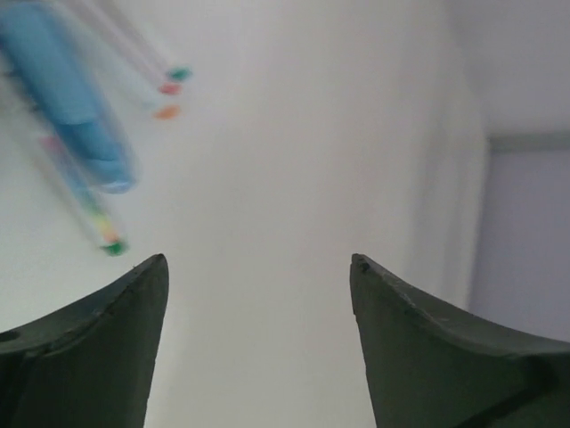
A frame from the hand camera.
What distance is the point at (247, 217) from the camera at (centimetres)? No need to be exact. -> 27
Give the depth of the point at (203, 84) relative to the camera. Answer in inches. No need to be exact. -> 9
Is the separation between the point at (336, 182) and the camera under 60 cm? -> Yep.
